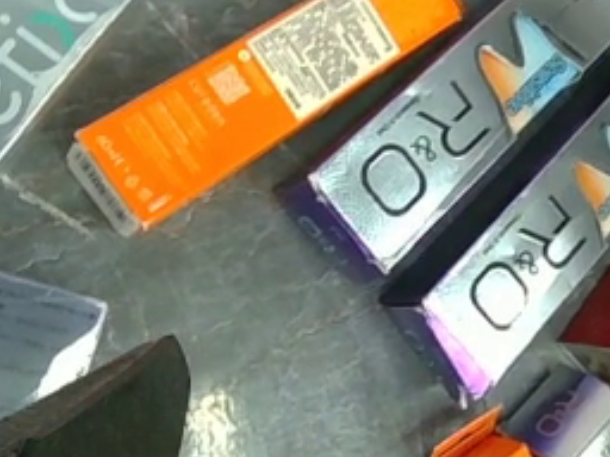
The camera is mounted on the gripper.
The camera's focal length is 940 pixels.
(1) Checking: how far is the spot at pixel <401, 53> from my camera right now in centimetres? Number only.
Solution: 36.9
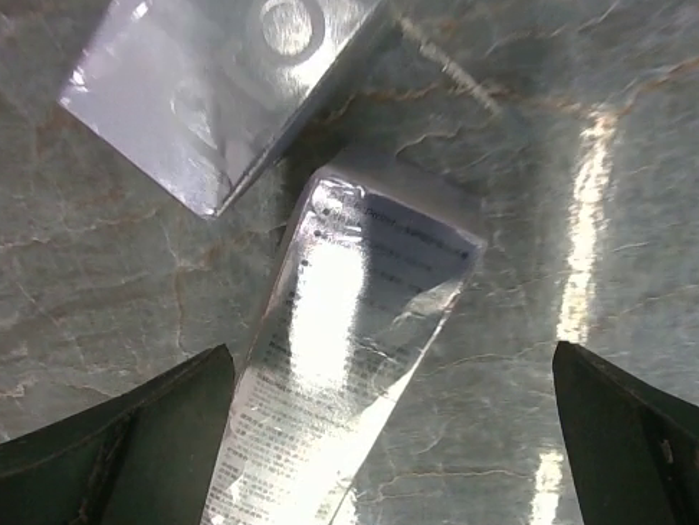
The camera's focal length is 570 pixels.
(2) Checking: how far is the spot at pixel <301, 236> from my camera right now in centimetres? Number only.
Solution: 14.0
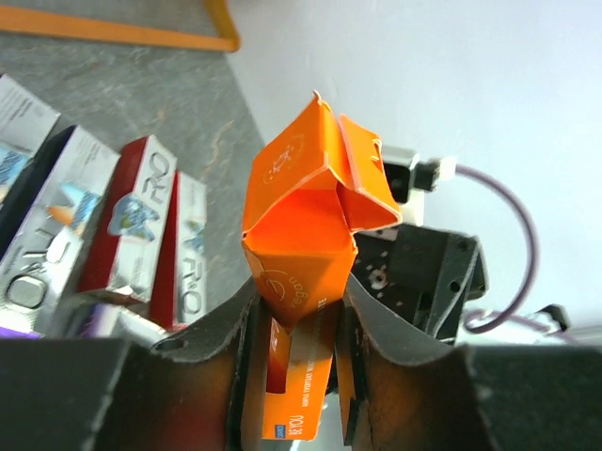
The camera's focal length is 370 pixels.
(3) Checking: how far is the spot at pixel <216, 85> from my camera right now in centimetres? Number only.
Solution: 66.0
